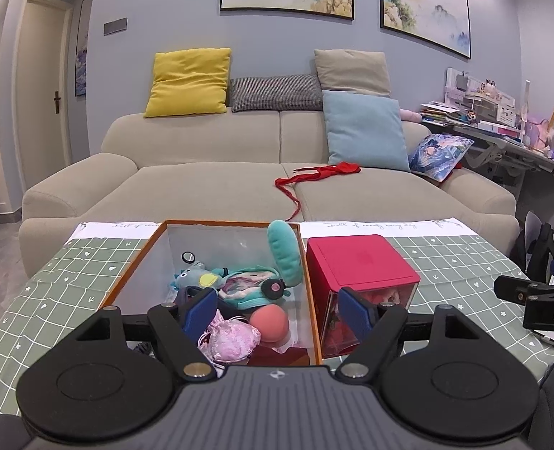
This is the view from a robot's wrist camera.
Give the pixel coordinates of an orange-rimmed open box.
=> x=133, y=269
If you measured straight from the surface at x=76, y=186 to the red cloth at pixel x=323, y=174 with a ruler, what would you get, in centimeters?
=> about 91.2 centimetres
Depth reading at the teal plush at pixel x=284, y=253, in centimeters?
=> about 32.1 centimetres
Estimate, in the real 3D scene, the distance from the surface at x=327, y=288 to the beige sofa at pixel x=219, y=183. Use centimeters.
=> about 71.5 centimetres
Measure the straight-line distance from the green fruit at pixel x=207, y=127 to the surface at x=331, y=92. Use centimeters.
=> not in this picture
